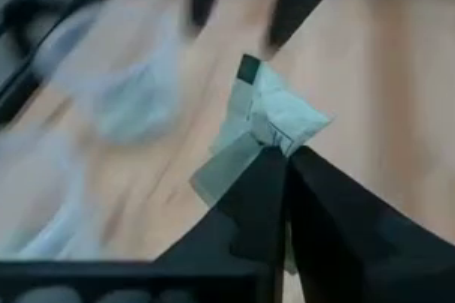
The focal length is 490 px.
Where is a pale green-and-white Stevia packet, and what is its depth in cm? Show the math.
Pixel: (271, 117)
Edge pixels: (198, 192), (287, 88)
Span in the image = sqrt((287 - 198)**2 + (192 - 88)**2) = 137 px
Actual span ~ 3.1 cm
Depth = focal length * actual span / span in the image = 490 * 3.1 / 137 = 11.1 cm
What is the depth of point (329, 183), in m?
0.084
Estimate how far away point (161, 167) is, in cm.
37.5
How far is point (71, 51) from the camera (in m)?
0.396
